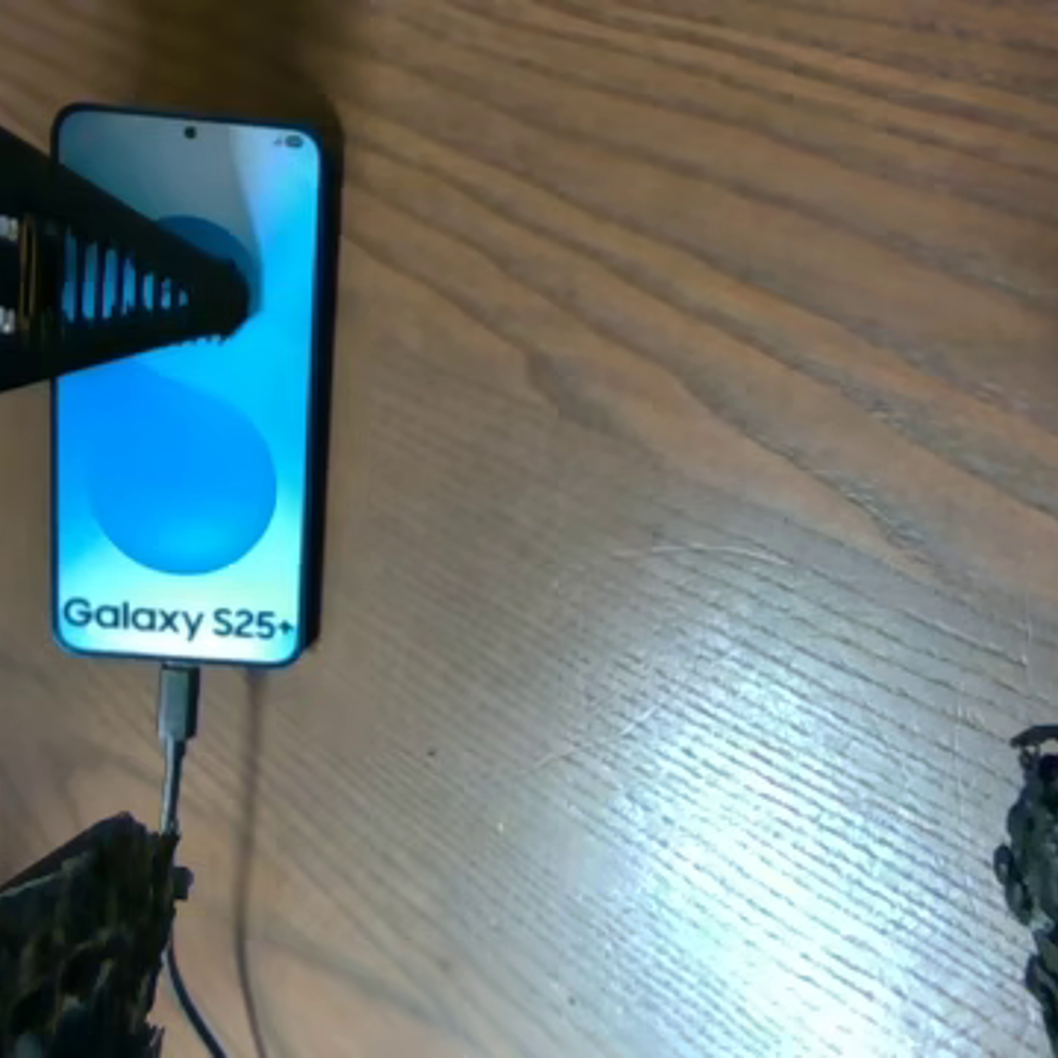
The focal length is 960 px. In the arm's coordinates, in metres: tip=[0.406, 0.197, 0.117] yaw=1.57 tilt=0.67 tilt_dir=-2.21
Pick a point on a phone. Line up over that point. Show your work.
Phone: at (195, 421)
Spot straight below the gripper: (869, 667)
Gap right in the image ≈ -0.183 m
Gap up in the image ≈ 0.055 m
Image right, in the arm's axes = (cos(yaw), sin(yaw)) = (cos(1.57), sin(1.57)) = (0.001, 1.000)
Image up, in the arm's axes = (-sin(yaw), cos(yaw)) = (-1.000, 0.001)
Move = gap right · image right + gap up · image up = -0.183 · (0.001, 1.000) + 0.055 · (-1.000, 0.001) = (-0.055, -0.183) m
Goal = tip + move = (0.406, 0.197) + (-0.055, -0.183) = (0.351, 0.014) m
Length of the move = √((-0.055)² + (-0.183)²) = 0.191 m
Already lined up (within 0.02 m)? 0.191 ≥ 0.02, so no
